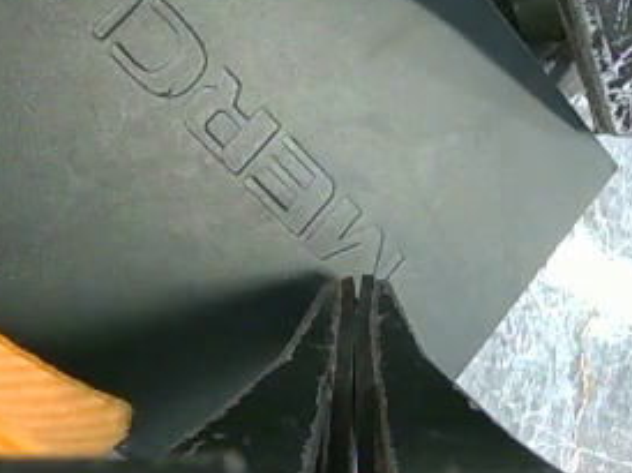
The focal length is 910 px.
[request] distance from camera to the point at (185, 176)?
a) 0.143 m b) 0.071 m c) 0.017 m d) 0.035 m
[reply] a) 0.143 m
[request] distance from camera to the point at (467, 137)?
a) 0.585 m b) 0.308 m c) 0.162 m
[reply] c) 0.162 m
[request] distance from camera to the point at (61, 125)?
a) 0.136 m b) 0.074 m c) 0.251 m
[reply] a) 0.136 m
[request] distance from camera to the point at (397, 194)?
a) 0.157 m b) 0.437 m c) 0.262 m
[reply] a) 0.157 m
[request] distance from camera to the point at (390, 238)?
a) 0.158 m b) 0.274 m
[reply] a) 0.158 m
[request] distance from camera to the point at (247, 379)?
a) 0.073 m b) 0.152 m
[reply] b) 0.152 m
